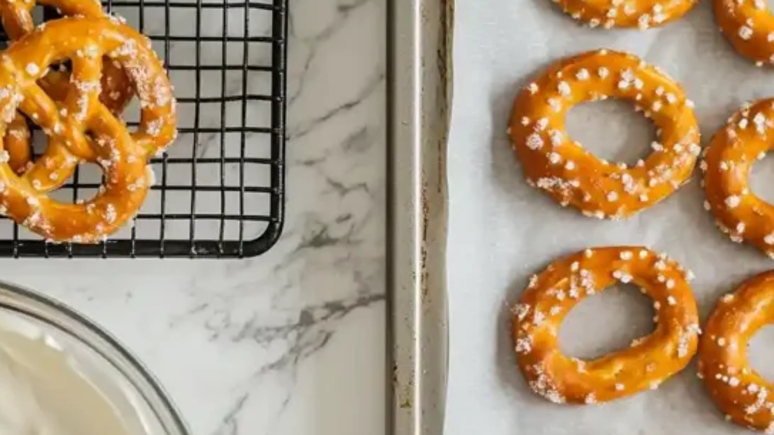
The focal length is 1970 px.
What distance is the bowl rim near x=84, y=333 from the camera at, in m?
0.749 metres
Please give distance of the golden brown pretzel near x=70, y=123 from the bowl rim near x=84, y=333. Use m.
0.082 metres
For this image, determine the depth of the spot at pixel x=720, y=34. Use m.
0.825 metres
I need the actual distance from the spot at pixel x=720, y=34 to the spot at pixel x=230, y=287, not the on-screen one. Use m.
0.230 metres
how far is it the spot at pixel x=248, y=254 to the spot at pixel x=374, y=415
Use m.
0.088 metres
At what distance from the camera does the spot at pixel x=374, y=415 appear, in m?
0.827 metres
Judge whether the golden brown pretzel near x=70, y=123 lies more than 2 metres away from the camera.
Nope
